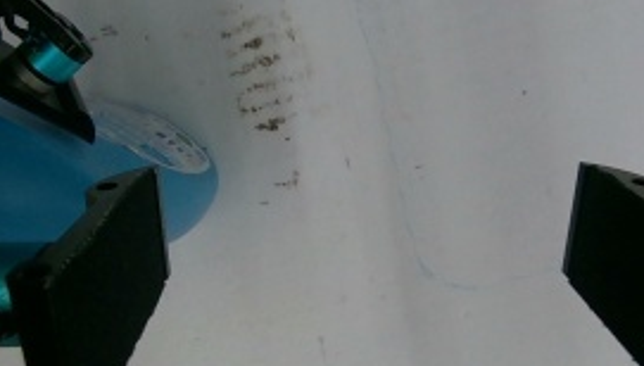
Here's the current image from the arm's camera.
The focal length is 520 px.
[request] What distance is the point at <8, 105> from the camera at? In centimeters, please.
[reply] 15.2 cm
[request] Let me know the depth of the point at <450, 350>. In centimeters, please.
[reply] 30.1 cm
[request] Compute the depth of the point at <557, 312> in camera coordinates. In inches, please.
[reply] 11.8 in
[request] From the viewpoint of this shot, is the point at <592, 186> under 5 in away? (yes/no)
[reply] yes
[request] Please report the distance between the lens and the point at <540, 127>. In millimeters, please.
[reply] 288 mm
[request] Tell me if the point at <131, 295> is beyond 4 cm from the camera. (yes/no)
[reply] yes
